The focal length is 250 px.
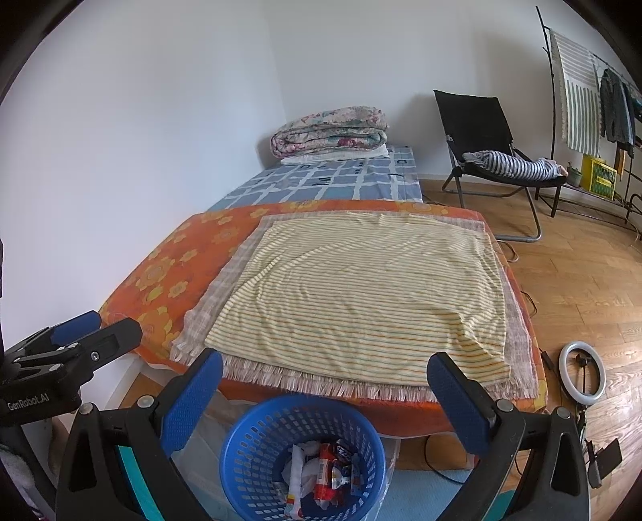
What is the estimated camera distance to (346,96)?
1544mm

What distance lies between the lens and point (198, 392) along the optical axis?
0.285 feet

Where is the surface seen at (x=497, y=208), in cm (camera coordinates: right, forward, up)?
(115.3, 129.0, 46.6)

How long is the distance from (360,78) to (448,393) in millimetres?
2088

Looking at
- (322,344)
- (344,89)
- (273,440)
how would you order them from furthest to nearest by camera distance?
1. (344,89)
2. (273,440)
3. (322,344)

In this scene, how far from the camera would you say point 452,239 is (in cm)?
53.6

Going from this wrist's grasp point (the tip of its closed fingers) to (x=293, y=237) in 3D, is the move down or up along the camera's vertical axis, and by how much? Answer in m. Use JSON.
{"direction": "up", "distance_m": 0.141}

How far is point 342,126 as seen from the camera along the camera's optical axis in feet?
4.098

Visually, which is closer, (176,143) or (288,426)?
(288,426)

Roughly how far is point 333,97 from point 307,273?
1779 mm

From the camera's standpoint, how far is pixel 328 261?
0.533 metres

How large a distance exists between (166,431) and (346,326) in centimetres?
34.8

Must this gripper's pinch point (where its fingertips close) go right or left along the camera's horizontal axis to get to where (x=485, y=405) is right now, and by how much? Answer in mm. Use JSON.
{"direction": "right", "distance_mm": 57}

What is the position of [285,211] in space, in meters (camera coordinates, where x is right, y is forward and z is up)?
(-0.128, 0.816, 0.229)

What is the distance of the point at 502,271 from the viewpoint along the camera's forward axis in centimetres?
44.1

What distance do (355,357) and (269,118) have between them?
1822 millimetres

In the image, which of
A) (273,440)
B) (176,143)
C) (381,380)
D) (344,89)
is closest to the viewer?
(381,380)

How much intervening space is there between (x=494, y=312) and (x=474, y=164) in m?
0.798

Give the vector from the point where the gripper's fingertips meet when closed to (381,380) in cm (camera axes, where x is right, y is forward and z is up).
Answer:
(7.9, 18.3, -10.4)

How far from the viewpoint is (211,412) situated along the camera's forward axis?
594mm

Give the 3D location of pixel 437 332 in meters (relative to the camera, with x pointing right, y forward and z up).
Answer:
(0.182, 0.356, -0.086)

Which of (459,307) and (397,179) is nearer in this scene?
(459,307)

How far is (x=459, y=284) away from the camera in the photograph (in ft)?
1.408

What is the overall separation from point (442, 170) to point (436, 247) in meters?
1.584

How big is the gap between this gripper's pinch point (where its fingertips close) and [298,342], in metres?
0.270

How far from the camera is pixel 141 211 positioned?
2.517 ft

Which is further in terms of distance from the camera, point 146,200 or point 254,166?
point 254,166
